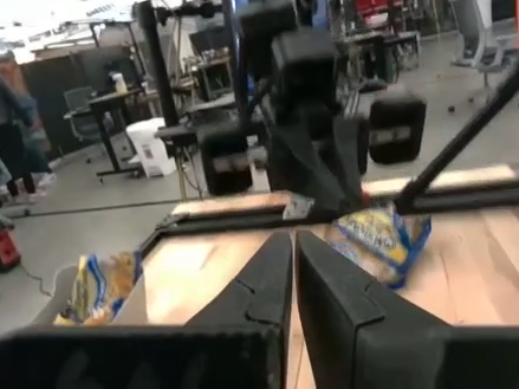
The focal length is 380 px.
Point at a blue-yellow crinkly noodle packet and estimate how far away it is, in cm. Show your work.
Pixel: (391, 235)
Opposite edges: (342, 216), (416, 256)
Span in pixels = sqrt((416 - 342)^2 + (256 - 216)^2) = 84 px
Real span ≈ 12.1 cm
Depth = focal length * real span / span in pixels = 380 * 12.1 / 84 = 54.7 cm
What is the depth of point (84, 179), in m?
4.872
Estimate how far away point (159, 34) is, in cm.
118.9
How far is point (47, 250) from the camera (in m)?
3.073
